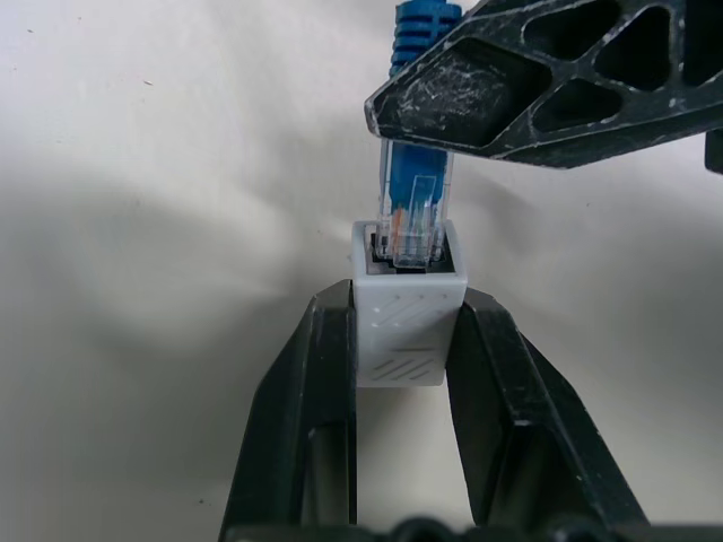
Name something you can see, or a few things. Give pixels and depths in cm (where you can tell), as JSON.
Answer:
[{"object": "white coupler", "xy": [408, 305], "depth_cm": 8.3}, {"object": "clear plug", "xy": [415, 210]}]

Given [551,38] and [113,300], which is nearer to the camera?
[551,38]

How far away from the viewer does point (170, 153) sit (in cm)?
11.2

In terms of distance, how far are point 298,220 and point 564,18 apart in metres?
0.07

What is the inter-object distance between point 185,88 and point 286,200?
0.134 ft

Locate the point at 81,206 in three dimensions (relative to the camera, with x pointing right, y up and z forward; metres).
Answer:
(-0.066, 0.016, 0.104)

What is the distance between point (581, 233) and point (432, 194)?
7.7cm

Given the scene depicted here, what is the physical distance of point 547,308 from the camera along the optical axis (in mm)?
121

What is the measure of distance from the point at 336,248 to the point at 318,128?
3.5 centimetres

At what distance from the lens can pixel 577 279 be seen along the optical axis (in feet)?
0.41

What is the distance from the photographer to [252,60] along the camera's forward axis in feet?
0.41

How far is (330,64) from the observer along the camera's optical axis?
129mm

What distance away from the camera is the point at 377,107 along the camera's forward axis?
0.219 feet

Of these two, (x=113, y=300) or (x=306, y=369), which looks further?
(x=113, y=300)

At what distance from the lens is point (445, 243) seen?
86 millimetres

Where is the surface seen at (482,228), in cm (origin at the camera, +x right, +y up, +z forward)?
(3.4, 1.2, 12.5)

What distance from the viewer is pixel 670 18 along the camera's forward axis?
0.06 m
